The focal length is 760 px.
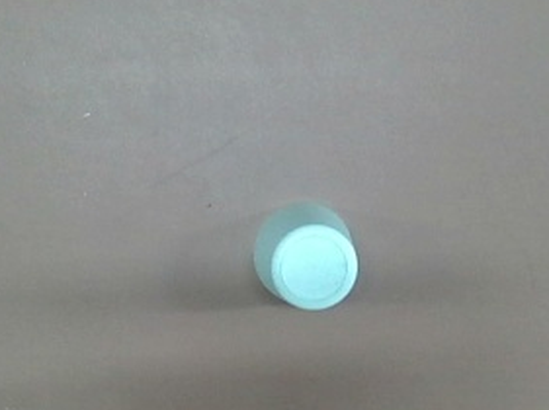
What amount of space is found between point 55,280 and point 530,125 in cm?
37.7

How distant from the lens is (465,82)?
1.879 ft

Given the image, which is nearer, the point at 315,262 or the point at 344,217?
the point at 315,262

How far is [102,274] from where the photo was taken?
0.567 meters

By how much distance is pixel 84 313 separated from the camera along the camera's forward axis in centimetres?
56.8

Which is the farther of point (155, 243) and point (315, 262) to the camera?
point (155, 243)

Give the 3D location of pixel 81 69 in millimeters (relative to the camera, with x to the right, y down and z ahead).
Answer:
(-142, -99, 556)

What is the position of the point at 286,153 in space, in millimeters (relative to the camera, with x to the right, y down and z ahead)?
(9, -38, 569)

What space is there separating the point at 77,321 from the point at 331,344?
195 mm

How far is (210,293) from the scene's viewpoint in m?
0.573

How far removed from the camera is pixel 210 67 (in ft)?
1.841

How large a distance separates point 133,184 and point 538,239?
12.25 inches

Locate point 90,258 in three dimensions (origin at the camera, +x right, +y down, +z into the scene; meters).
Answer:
(-0.138, 0.041, 0.566)

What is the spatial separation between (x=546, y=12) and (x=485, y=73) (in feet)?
0.207

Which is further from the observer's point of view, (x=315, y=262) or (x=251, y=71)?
(x=251, y=71)

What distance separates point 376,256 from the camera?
578 mm

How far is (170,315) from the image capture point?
22.53 inches

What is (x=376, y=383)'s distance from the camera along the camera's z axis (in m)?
0.585

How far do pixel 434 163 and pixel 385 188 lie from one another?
1.63 inches

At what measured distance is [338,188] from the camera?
57.3 centimetres

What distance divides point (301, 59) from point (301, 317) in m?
0.194
